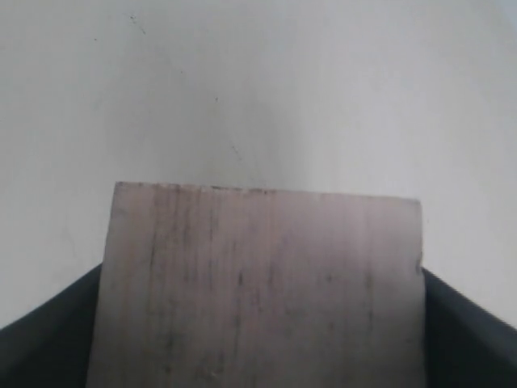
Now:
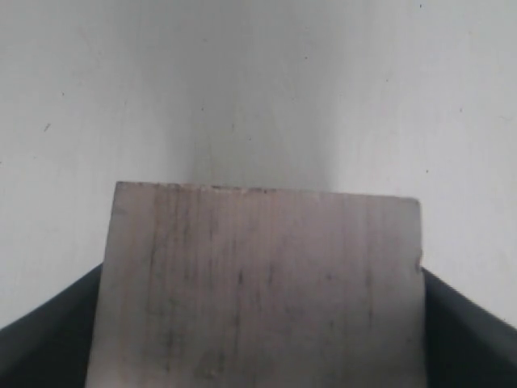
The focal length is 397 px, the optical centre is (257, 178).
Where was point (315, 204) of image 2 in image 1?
moved
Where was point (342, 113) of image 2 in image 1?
hidden
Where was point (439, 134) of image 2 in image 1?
hidden
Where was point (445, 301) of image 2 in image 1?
on the gripper
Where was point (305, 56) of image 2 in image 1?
hidden
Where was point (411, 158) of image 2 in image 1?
hidden
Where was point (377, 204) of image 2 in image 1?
moved
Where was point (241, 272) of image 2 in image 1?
moved
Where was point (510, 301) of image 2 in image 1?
out of view
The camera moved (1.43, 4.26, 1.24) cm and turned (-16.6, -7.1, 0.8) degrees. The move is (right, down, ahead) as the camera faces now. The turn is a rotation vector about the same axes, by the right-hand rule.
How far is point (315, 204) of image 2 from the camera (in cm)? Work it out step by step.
In image 1: it moved, so can't triangulate
Estimated depth ~ 10.5 cm
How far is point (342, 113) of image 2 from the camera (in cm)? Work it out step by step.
In image 1: hidden, so can't triangulate
Estimated depth ~ 21.0 cm
